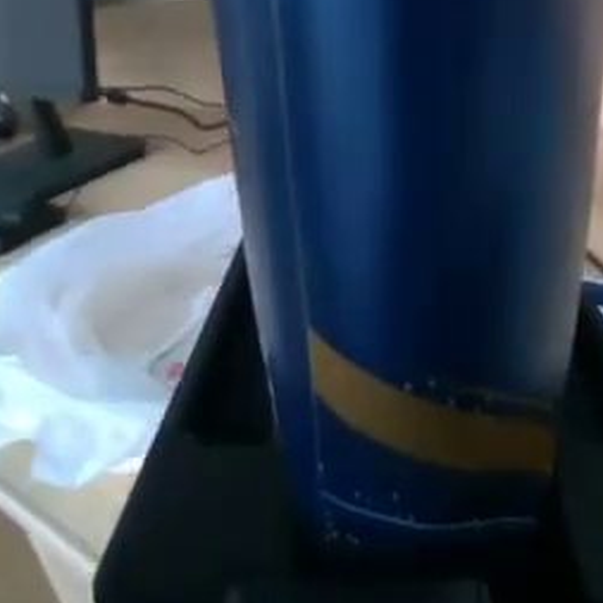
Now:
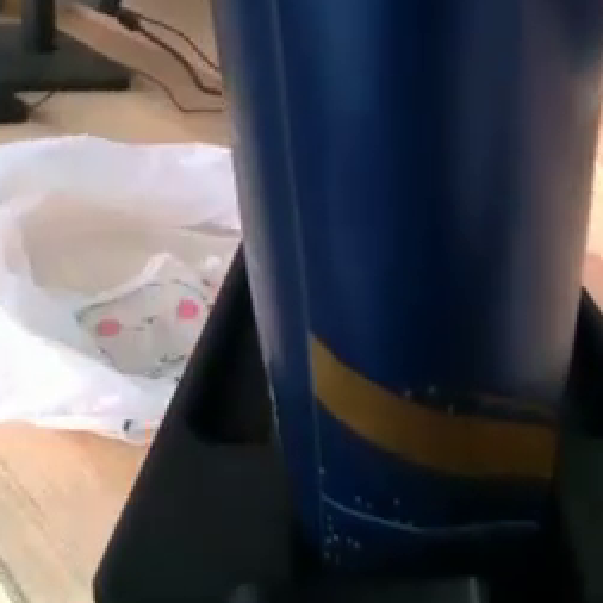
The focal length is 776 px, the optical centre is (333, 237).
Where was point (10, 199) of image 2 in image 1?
[64, 294]
